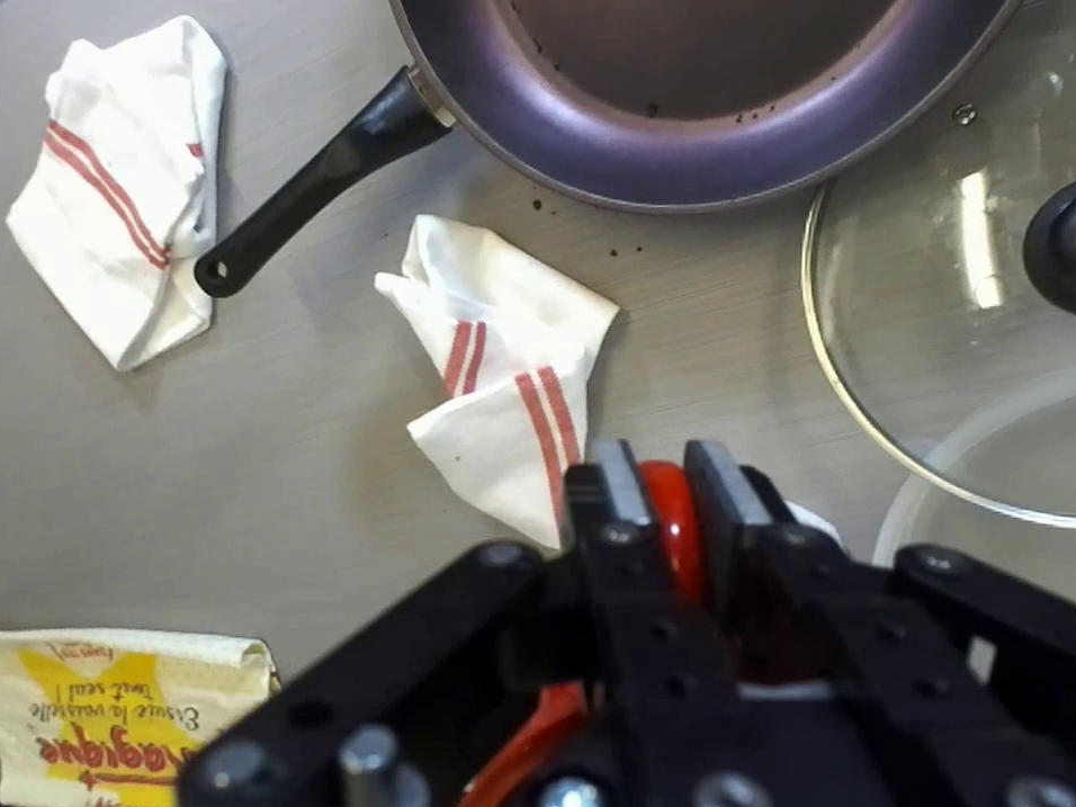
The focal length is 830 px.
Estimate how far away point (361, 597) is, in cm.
71.1
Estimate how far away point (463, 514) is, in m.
0.630
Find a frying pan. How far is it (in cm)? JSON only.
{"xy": [663, 105], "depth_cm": 46.1}
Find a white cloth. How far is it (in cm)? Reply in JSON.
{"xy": [113, 212], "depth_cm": 62.2}
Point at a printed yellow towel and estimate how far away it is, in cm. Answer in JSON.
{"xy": [97, 701], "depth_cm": 93.6}
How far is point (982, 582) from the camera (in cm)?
11.8
